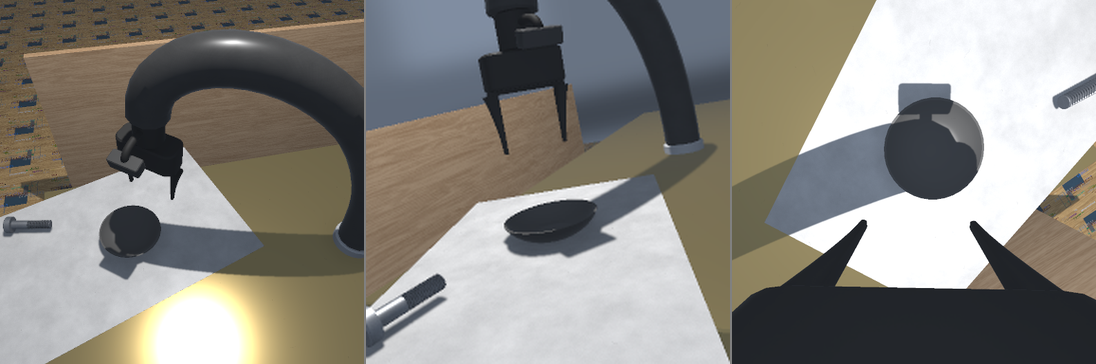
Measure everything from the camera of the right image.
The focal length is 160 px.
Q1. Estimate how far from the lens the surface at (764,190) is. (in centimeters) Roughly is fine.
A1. 27 cm

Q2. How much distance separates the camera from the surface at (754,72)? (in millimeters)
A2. 228 mm

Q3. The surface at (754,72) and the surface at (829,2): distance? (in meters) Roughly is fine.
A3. 0.14 m

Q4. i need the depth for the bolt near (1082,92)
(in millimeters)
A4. 218 mm

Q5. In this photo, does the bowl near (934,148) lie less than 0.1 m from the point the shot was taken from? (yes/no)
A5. no

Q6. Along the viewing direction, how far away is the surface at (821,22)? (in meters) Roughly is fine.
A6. 0.22 m

